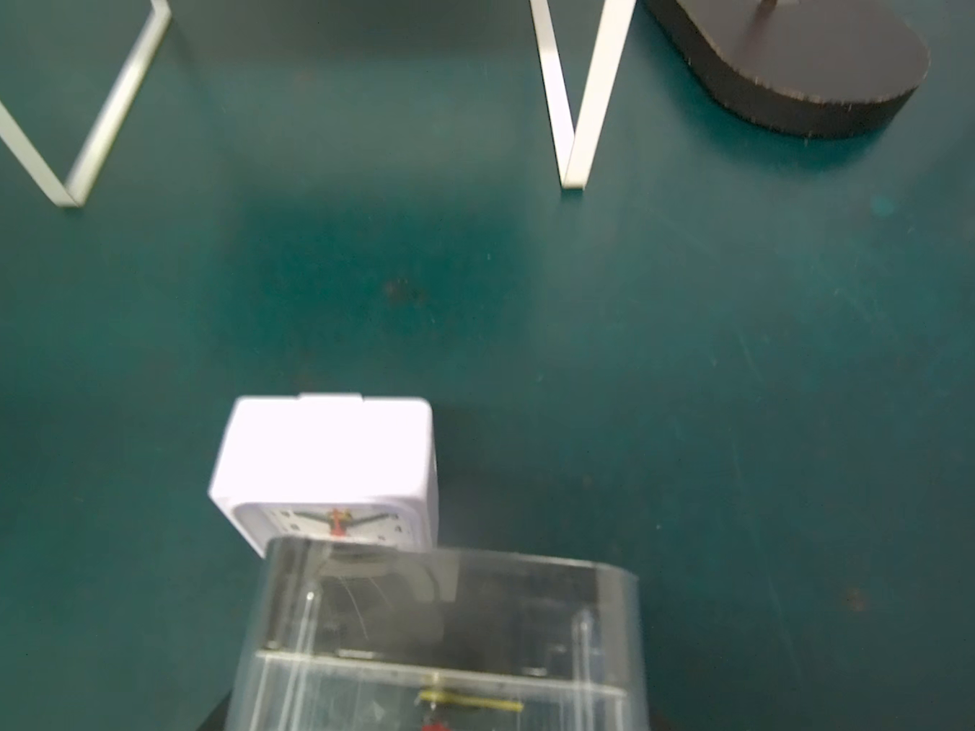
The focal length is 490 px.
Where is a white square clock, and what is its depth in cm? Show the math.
Position in the image: (328, 456)
Edge pixels: (211, 478), (435, 467)
Span in the image = sqrt((435 - 211)^2 + (478 - 467)^2) = 224 px
Real span ≈ 6.4 cm
Distance = focal length * real span / span in the image = 490 * 6.4 / 224 = 14.0 cm
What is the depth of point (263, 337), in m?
0.239
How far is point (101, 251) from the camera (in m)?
0.273
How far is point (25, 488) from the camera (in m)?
0.206
